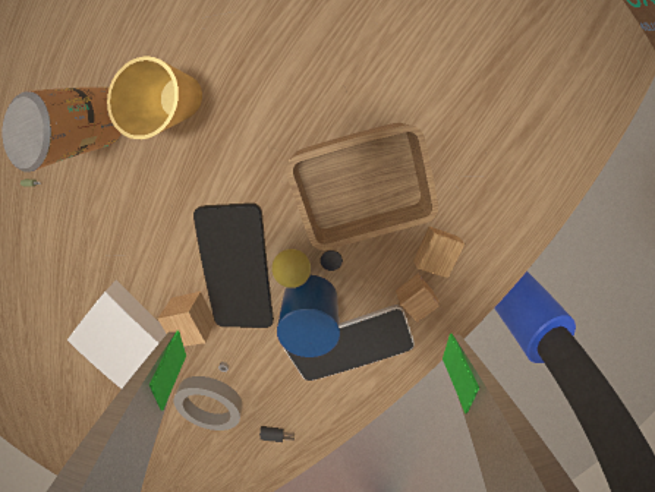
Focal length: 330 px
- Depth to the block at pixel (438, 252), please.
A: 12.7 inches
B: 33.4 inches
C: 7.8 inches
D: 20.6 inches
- A
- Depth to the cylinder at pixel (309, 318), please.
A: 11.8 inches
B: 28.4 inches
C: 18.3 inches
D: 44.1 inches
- A
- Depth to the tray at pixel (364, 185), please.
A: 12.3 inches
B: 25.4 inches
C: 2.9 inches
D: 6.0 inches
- A
